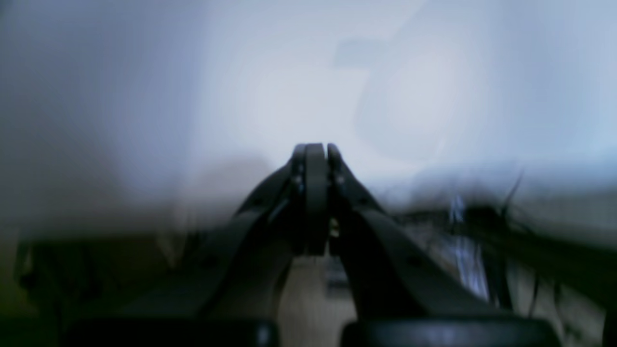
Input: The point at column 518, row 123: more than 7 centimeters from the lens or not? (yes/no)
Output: Yes.
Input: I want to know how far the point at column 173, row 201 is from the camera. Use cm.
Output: 18.4 centimeters.
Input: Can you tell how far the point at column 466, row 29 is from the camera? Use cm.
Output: 16.6 centimeters.
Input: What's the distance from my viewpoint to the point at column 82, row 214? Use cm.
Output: 19.7 centimeters.
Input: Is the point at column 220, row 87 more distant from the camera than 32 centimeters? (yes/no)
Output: No.
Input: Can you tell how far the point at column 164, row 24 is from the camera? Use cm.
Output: 18.0 centimeters.
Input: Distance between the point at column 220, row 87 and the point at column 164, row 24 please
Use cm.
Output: 6.3 centimeters.
